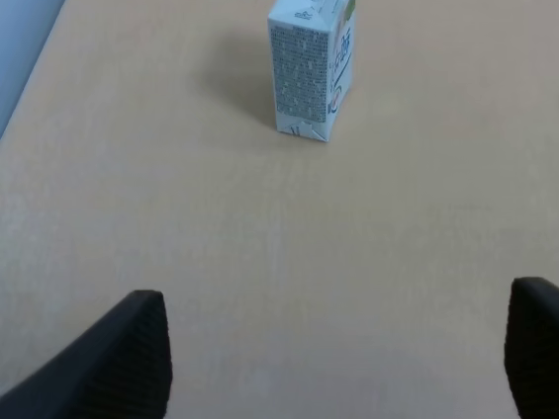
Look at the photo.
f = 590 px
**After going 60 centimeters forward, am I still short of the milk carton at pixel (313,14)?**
no

